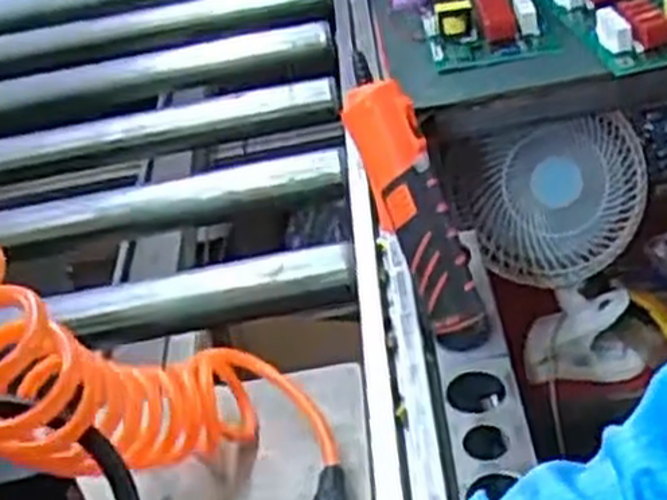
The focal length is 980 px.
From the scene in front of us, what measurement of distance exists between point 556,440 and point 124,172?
55.4 cm

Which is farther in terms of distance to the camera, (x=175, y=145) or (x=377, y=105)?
(x=175, y=145)

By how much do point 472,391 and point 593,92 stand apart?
1.066ft

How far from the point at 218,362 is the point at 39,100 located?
57.7cm

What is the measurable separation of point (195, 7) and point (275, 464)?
29.99 inches

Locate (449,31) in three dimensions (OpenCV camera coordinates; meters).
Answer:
(0.109, -0.205, 0.902)

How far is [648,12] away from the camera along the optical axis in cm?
83.7

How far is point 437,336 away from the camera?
68.5 cm

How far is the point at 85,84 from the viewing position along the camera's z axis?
1089 mm

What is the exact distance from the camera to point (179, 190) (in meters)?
0.887

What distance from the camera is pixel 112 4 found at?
131.4 cm

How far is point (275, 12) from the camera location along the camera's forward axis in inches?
47.81

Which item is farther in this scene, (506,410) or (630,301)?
(630,301)

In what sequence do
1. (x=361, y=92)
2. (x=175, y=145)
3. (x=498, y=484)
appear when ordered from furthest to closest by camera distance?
1. (x=175, y=145)
2. (x=361, y=92)
3. (x=498, y=484)

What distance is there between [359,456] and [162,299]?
255mm

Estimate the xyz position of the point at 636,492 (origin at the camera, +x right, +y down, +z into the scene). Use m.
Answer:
(0.110, 0.088, 0.351)

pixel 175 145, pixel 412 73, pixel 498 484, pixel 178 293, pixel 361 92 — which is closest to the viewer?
pixel 498 484

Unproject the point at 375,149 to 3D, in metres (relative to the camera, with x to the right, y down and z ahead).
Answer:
(0.030, -0.069, 0.673)

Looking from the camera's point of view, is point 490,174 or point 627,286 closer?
point 490,174

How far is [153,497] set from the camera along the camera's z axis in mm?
595

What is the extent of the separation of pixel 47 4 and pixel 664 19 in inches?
32.99

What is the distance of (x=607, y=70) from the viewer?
0.830m

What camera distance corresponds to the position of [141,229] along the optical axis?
0.910m
